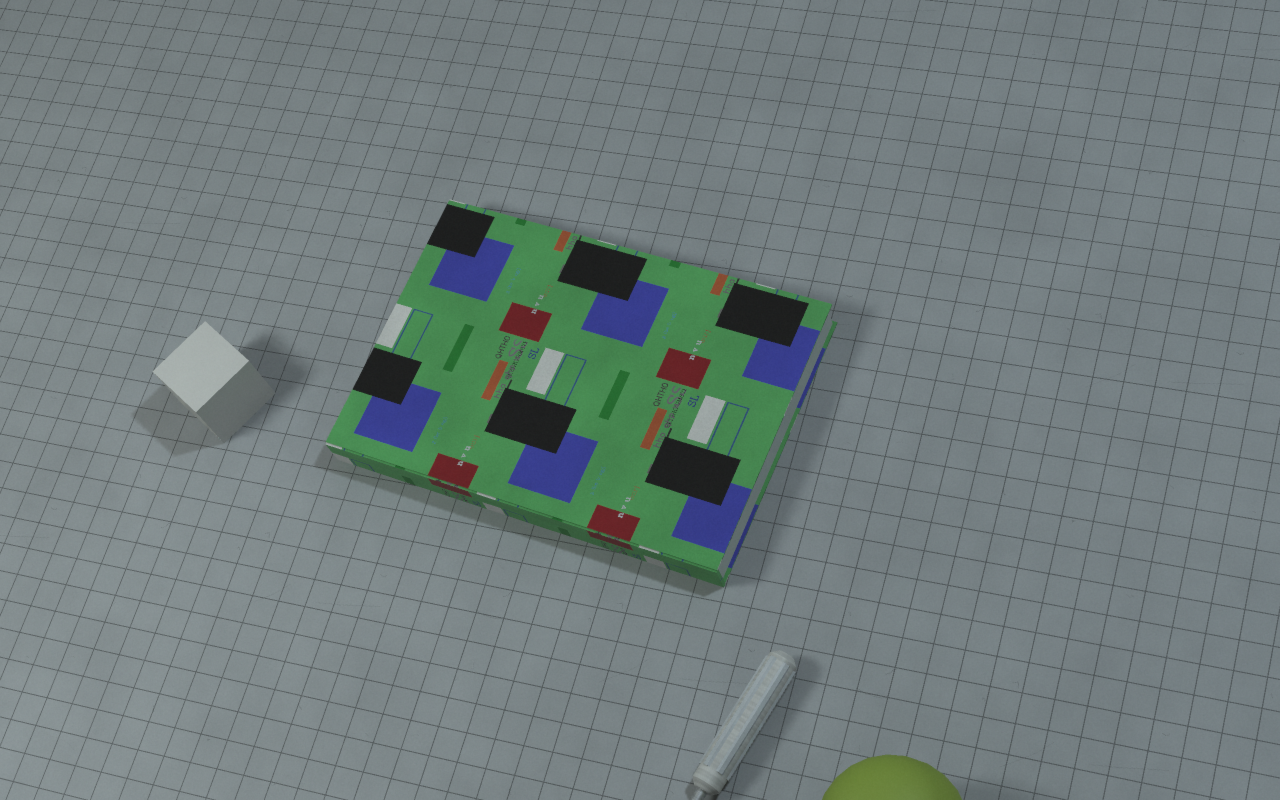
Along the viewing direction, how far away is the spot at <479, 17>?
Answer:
Approximately 124.4 cm.
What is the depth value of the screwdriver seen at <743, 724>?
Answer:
Approximately 100.6 cm.
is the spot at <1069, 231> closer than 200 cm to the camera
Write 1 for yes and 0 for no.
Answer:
1
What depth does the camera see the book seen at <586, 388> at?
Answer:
Approximately 109.7 cm.
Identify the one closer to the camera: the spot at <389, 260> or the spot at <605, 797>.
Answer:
The spot at <605, 797>.
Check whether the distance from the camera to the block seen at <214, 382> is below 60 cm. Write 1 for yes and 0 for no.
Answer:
0
